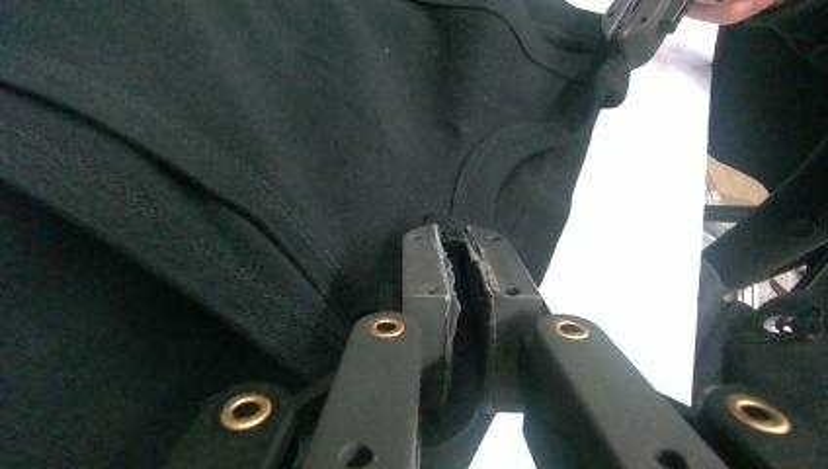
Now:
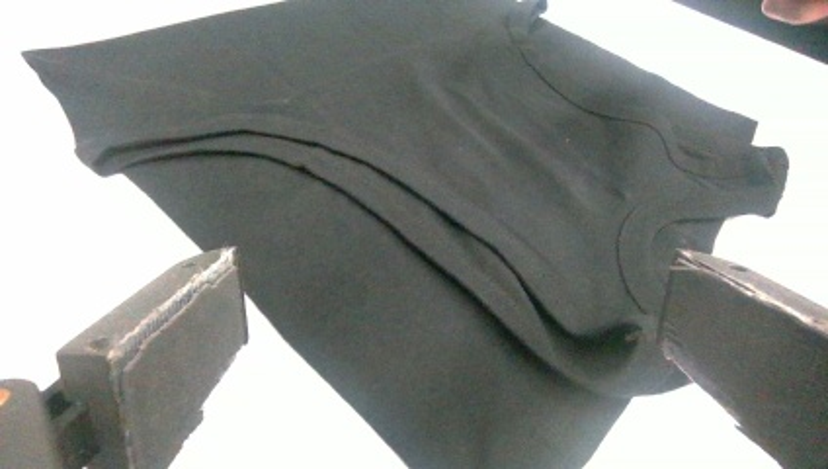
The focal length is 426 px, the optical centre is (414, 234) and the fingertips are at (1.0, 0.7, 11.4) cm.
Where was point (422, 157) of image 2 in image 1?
[138, 69]
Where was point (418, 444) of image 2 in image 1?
out of view
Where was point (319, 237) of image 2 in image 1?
out of view
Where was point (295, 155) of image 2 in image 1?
out of view
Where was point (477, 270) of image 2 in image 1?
[231, 263]
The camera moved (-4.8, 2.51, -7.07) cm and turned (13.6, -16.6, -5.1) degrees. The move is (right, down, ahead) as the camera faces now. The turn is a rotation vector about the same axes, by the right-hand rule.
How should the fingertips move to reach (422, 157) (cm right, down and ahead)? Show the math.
Match in image 1: (138, 69)
Lens distortion: small
Without the rotation = (138, 69) rotated by (-13.6, 16.6, 5.1) degrees = (308, 176)
Parallax in x = 308 - 422 = -114 px
Pixels from centre = 308 - 414 = -106 px
Depth = (focal length * move right - pixels from centre * move ahead) / parallax = (426 * (-4.8) - (-106) * (-7.07)) / (-114) = (-2044.8 - 749.42) / (-114) = -2794.22 / (-114) = 24.5 cm
Right of the camera = (x - centre x) * depth / focal length = (422 - 414) * 24.5 / 426 = 0.5 cm
Down from the camera = (y - centre y) * depth / focal length = (157 - 234) * 24.5 / 426 = -4.4 cm
From the fingertips = (right, down, depth) - fingertips = (0.5, -4.4, 24.5) - (1.0, 0.7, 11.4) = (-0.5, -5.1, 13.1) cm
Between the fingers? no
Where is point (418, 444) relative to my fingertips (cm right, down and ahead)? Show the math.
Match in image 1: out of view, so can't triangulate
Depth by eye ~ 14.2 cm
Right of the camera = (x - centre x) * depth / focal length = (418 - 414) * 14.2 / 426 = 0.1 cm
Down from the camera = (y - centre y) * depth / focal length = (444 - 234) * 14.2 / 426 = 7.0 cm
From the fingertips = (right, down, depth) - fingertips = (0.1, 7.0, 14.2) - (1.0, 0.7, 11.4) = (-0.9, 6.3, 2.8) cm
Between the fingers? no
